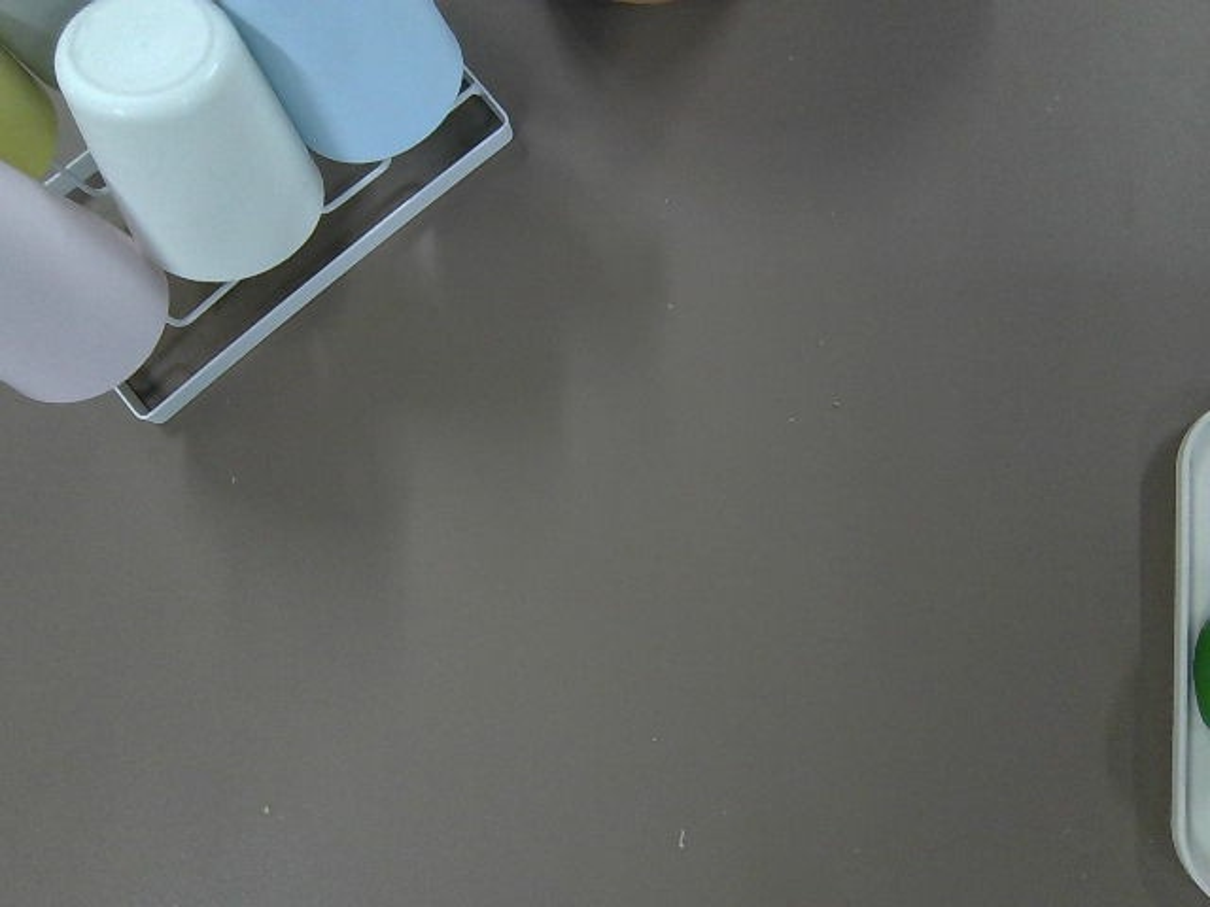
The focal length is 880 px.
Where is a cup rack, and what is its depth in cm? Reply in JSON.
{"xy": [220, 322], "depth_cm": 42.8}
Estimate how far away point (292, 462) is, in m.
0.418
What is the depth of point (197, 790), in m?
0.401
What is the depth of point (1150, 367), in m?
0.401
